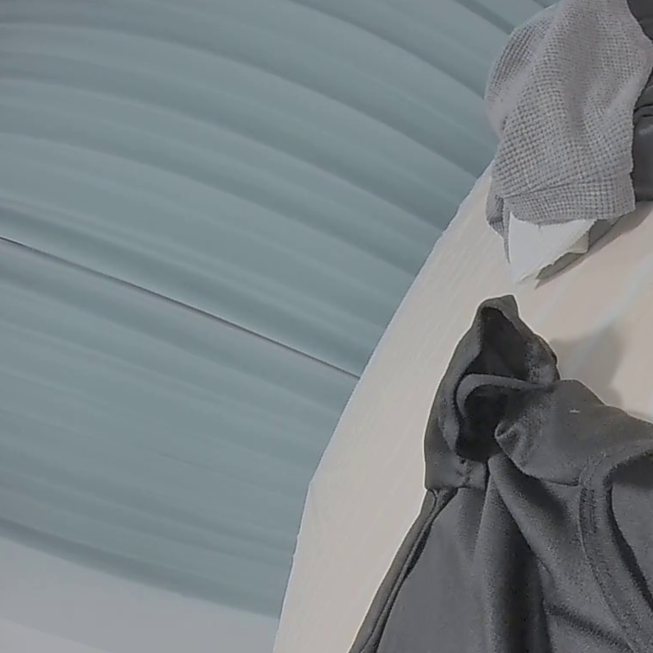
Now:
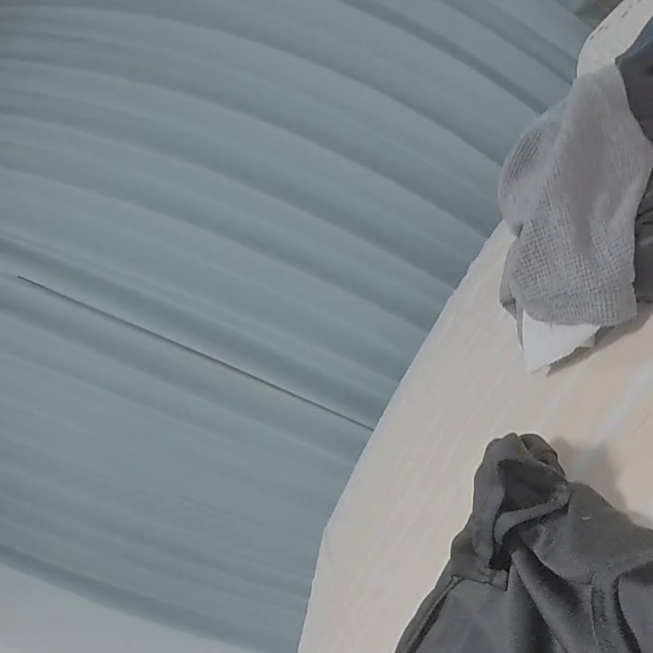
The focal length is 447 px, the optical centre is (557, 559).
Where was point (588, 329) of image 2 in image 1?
[581, 225]
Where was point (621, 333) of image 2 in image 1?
[618, 232]
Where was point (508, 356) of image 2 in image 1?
[497, 275]
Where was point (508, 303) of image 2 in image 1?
[495, 218]
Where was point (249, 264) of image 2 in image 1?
[232, 211]
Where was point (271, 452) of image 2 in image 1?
[256, 406]
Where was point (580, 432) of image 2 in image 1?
[573, 329]
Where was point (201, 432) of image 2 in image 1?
[184, 387]
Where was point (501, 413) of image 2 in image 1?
hidden
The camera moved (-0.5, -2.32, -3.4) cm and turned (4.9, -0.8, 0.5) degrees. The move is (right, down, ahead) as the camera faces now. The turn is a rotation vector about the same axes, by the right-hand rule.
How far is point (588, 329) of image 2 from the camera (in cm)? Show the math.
Match in image 1: (581, 225)
Lens distortion: too large to triangulate
Depth by eye ~ 27.2 cm
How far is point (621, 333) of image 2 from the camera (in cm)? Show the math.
Match in image 1: (618, 232)
Lens distortion: too large to triangulate
Depth by eye ~ 28.1 cm
